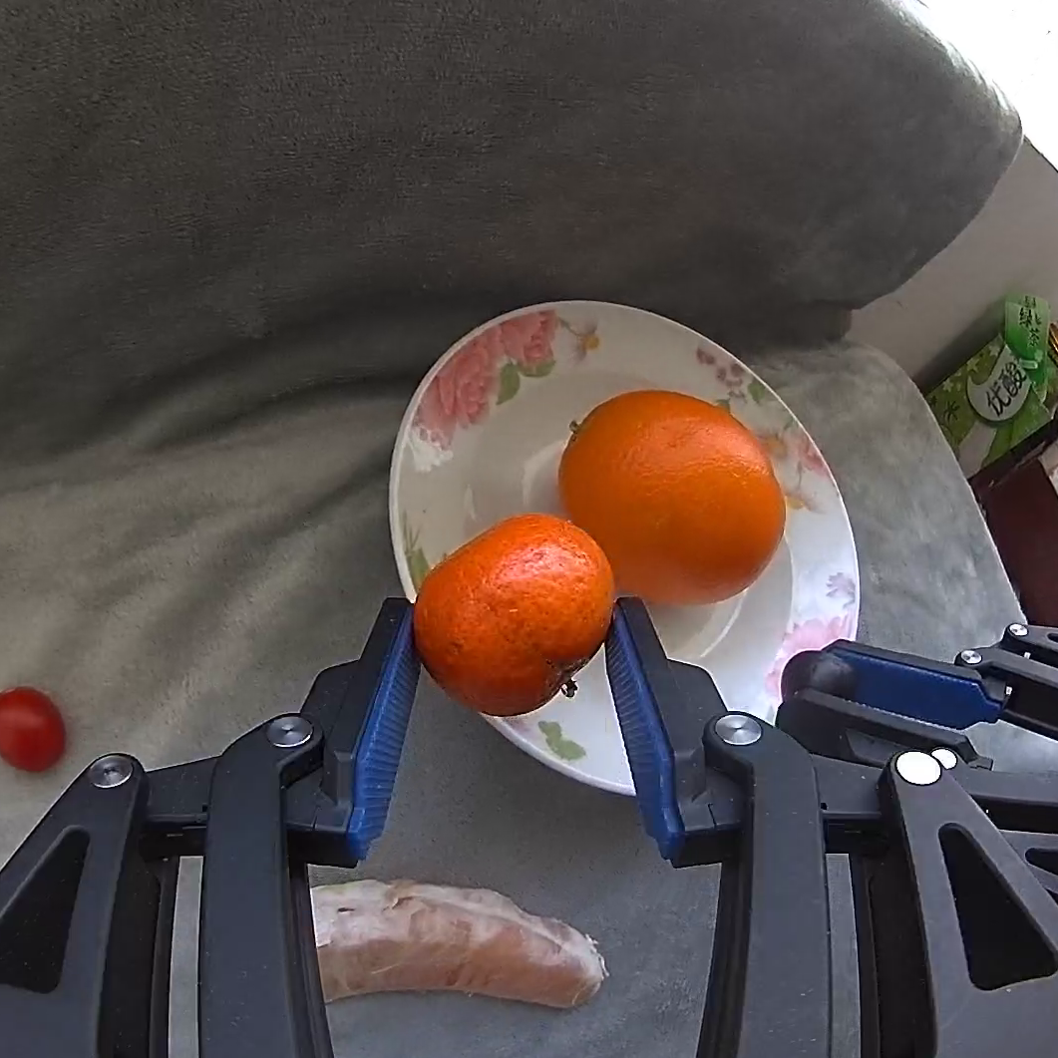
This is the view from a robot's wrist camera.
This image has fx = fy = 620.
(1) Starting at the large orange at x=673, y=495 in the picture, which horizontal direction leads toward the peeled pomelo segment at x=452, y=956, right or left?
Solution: left
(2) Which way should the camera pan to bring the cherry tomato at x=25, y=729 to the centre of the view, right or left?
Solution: left
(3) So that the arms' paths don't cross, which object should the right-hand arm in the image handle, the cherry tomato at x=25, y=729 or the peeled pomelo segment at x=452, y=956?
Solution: the peeled pomelo segment
